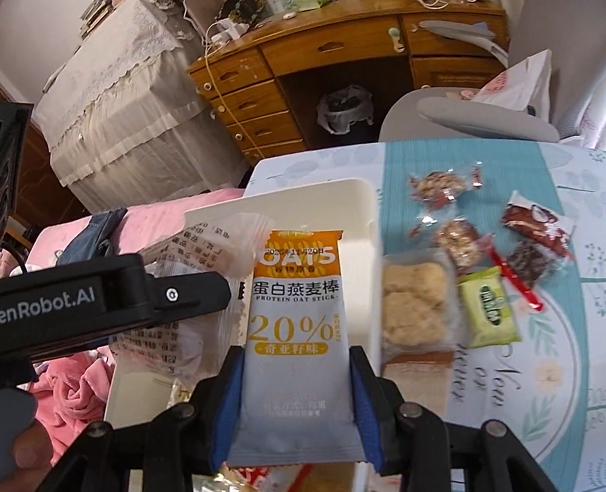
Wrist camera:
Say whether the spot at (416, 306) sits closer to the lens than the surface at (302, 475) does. no
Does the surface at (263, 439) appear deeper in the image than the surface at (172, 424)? yes
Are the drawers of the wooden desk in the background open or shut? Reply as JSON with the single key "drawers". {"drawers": "shut"}
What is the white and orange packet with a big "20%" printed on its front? It is a packaged protein oat stick.
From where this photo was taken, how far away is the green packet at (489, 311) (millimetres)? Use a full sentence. From the viewpoint of this photo, the green packet at (489, 311) is 216 millimeters away.
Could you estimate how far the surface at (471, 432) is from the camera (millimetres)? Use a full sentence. Looking through the camera, the surface at (471, 432) is about 61 millimeters away.
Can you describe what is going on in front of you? My gripper is holding a wrapped snack bar above a whitish bin that has other packaged items in it. More small wrapped snacks are spread on a table with a blue and white patterned cover. Behind the table are a wooden desk with drawers, a grey chair and some pink fabric.
